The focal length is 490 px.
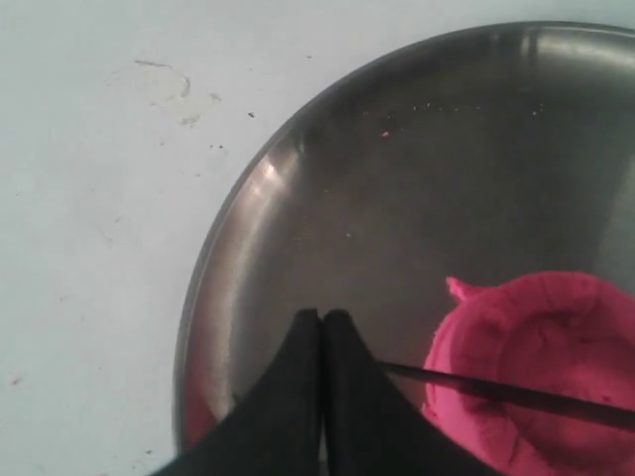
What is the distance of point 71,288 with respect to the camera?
0.182 meters

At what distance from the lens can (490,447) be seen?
12.3 cm

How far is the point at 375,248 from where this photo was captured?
17.9cm

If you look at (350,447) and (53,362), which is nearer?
(350,447)

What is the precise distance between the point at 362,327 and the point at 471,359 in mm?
44

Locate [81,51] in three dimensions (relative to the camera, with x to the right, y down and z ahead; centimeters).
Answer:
(-11.0, -7.8, 23.2)

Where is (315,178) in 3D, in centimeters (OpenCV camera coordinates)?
(-0.1, -1.5, 19.0)

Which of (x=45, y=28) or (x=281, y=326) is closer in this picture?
(x=281, y=326)

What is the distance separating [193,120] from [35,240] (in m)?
0.078

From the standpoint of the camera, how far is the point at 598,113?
19.5 centimetres

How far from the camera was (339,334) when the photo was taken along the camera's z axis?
0.100m

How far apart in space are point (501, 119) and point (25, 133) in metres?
0.201

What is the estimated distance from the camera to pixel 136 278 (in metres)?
0.182

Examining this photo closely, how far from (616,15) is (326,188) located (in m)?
0.154

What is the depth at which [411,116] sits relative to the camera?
0.200m

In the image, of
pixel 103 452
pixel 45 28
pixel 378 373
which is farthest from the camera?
pixel 45 28

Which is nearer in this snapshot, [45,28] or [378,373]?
[378,373]

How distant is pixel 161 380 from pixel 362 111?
0.409ft

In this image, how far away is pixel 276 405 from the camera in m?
0.076

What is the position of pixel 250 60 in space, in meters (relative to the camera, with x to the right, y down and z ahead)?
(-0.030, -0.070, 0.222)

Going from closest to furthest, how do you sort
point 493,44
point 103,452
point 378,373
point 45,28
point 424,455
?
point 424,455, point 378,373, point 103,452, point 493,44, point 45,28

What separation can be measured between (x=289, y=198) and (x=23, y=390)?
112mm

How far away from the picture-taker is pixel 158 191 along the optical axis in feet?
0.646
